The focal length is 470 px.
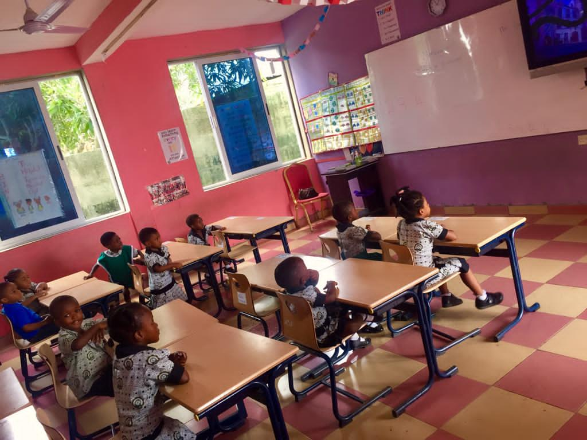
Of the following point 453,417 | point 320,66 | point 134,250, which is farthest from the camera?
point 320,66

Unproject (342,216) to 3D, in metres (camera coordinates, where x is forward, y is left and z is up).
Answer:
(3.39, -0.35, 0.02)

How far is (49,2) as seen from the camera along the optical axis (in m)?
3.96

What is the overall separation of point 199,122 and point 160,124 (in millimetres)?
670

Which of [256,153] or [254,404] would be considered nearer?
[254,404]

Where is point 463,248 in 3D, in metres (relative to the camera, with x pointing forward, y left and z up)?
(2.75, -1.00, -0.17)

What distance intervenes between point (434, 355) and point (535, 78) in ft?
10.0

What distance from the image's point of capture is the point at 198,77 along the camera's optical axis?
6480 mm

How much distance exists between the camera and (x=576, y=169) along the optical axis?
14.3 feet

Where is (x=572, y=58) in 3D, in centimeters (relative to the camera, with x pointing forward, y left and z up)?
(385, -229, 132)

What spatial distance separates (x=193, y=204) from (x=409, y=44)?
332 centimetres

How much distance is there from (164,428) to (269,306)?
1.37 m

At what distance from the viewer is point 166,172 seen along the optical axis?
6.04 meters

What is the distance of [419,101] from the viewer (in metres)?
5.47

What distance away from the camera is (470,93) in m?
4.93

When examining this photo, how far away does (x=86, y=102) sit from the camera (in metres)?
5.66

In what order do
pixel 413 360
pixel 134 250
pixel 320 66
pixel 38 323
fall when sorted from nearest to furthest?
pixel 413 360 < pixel 38 323 < pixel 134 250 < pixel 320 66

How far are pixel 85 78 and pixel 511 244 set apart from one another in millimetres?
5021

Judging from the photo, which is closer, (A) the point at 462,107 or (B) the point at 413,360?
(B) the point at 413,360

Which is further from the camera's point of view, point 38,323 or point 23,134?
point 23,134

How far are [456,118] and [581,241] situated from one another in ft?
6.30

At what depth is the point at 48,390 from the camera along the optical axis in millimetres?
3807

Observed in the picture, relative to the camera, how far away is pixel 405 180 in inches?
239
